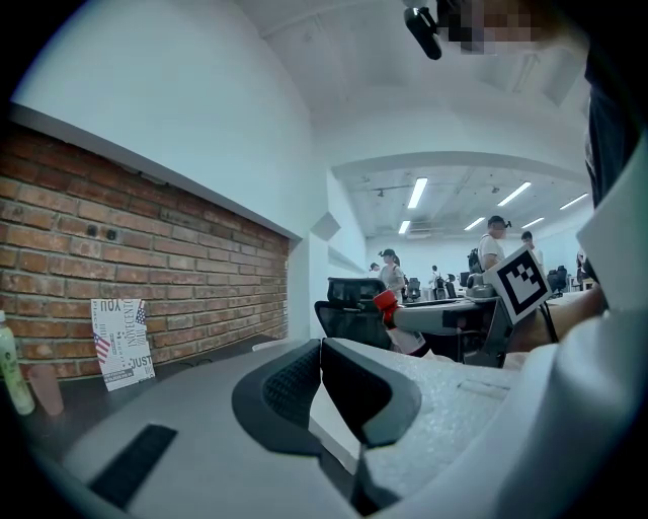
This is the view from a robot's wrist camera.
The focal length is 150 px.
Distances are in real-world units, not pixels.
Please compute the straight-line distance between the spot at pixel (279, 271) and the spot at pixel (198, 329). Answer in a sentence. The real-world distance between the spot at pixel (279, 271) and the spot at pixel (198, 329) is approximately 0.68 meters.
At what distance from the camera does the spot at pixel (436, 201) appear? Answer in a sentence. From where the picture was taken, the spot at pixel (436, 201) is about 3.32 meters away.
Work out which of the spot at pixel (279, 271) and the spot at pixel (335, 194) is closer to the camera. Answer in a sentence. For the spot at pixel (279, 271) versus the spot at pixel (335, 194), closer to the camera is the spot at pixel (279, 271).
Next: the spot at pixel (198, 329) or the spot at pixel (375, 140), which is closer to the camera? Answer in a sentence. From the camera's viewpoint, the closer of the spot at pixel (198, 329) and the spot at pixel (375, 140) is the spot at pixel (198, 329).
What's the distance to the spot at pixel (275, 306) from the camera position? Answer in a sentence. In this image, the depth of the spot at pixel (275, 306) is roughly 1.06 meters.
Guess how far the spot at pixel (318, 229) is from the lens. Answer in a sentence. In camera coordinates, the spot at pixel (318, 229) has a depth of 1.29 meters.
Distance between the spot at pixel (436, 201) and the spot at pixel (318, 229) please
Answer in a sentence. The estimated distance from the spot at pixel (318, 229) to the spot at pixel (436, 201) is 3.85 meters.
